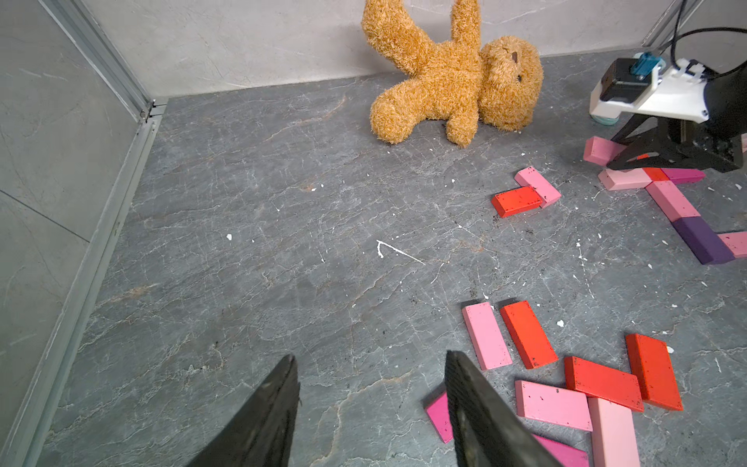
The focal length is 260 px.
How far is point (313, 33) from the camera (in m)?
0.499
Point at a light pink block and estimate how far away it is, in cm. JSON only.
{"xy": [551, 404], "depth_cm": 23.8}
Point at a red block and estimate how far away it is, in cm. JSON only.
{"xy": [592, 378], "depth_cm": 24.8}
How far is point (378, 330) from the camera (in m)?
0.287
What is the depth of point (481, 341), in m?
0.267
